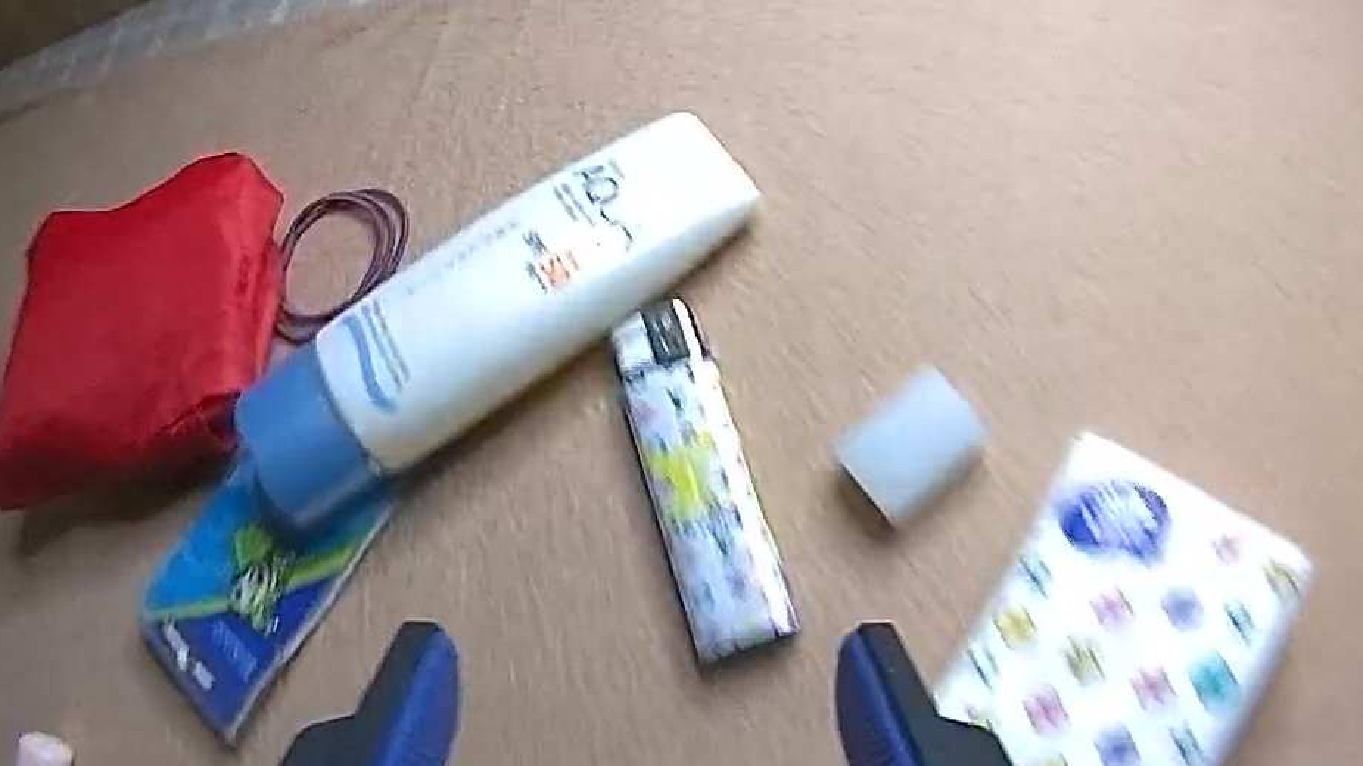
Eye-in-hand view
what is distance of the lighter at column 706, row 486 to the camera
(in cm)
Roughly 19.9 centimetres from the viewpoint.
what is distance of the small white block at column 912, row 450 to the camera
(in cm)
Roughly 18.4 centimetres from the viewpoint.
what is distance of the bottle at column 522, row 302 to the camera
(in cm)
Roughly 21.3 centimetres from the viewpoint.
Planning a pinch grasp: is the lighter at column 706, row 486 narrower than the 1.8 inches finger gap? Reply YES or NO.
YES
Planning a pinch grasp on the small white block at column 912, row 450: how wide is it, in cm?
Around 3.0 centimetres across.
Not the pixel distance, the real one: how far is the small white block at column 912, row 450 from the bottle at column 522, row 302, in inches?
The distance is about 3.8 inches.
